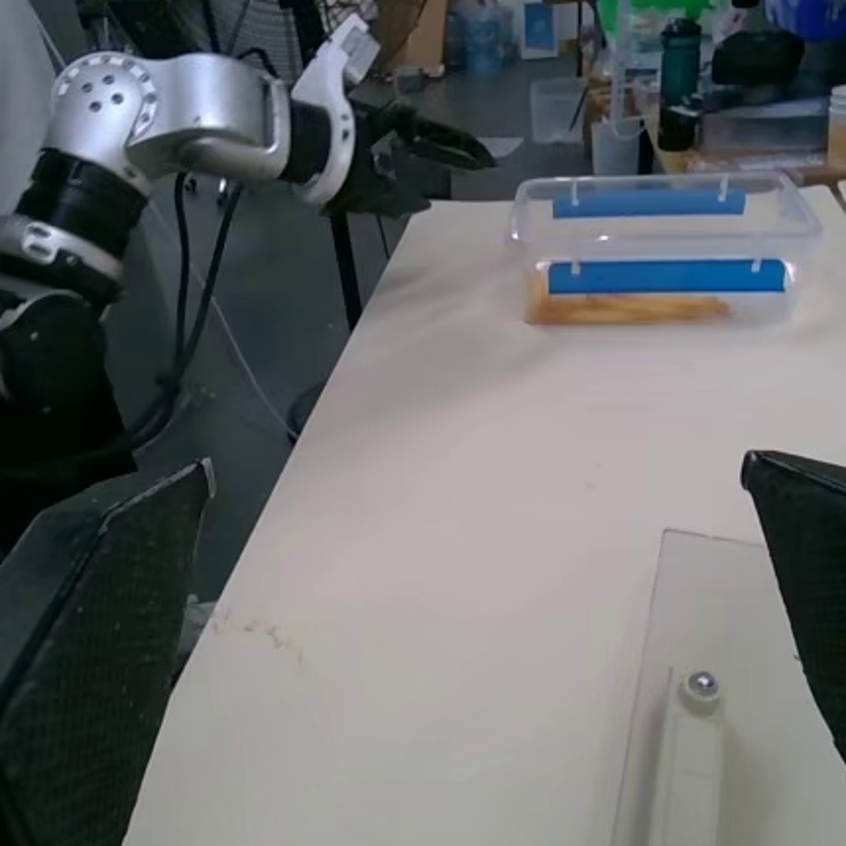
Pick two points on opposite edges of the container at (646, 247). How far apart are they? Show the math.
Physical size ~ 18.7 cm
Opposite edges: (508, 247), (813, 247)
Size in pixels = 813 - 508 = 305 px
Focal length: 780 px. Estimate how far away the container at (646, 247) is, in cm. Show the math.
Distance = focal length * physical size / size in pixels = 780 * 18.7 / 305 = 47.8 cm
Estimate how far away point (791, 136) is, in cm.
112.1
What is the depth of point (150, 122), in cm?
38.9
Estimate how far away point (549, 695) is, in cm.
28.5
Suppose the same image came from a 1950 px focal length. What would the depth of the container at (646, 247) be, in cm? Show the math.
Distance = focal length * physical size / size in pixels = 1950 * 18.7 / 305 = 119.6 cm
